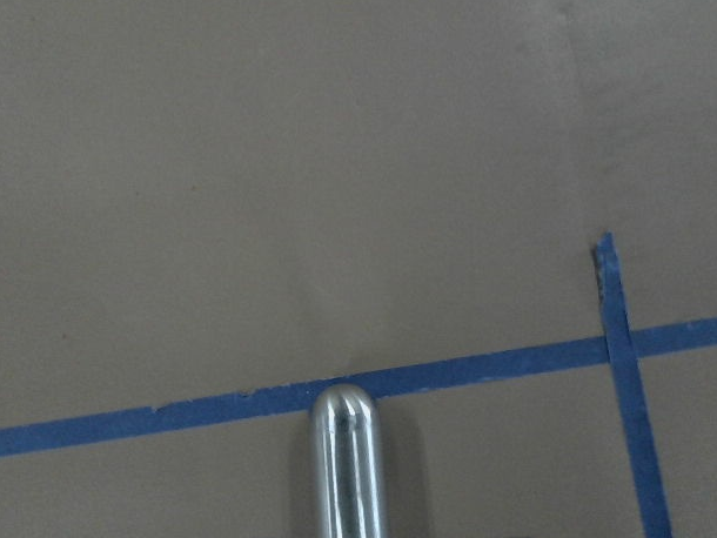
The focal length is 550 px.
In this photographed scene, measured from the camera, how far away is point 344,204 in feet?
0.672

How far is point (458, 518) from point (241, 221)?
0.133 meters

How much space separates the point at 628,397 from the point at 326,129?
14.9 centimetres

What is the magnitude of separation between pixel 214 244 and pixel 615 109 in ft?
0.525

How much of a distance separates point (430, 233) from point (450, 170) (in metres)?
0.025

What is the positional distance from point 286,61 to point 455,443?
0.156 m

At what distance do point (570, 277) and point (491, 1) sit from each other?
0.364 ft

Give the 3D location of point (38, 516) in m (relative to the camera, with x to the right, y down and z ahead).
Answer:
(-0.115, 0.089, 0.194)

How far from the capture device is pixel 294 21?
0.693 feet

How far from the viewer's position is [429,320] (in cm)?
20.1

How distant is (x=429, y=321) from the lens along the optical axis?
20.1 cm

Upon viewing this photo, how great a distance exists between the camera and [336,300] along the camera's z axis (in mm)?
202

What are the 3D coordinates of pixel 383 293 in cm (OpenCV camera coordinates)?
(0.9, 0.9, 20.2)

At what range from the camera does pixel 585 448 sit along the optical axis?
0.647ft

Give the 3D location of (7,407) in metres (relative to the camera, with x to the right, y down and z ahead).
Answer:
(-0.128, 0.050, 0.197)

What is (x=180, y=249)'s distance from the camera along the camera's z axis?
7.99 inches

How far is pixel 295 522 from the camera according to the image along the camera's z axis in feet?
0.636

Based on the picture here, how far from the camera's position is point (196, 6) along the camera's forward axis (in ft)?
0.694
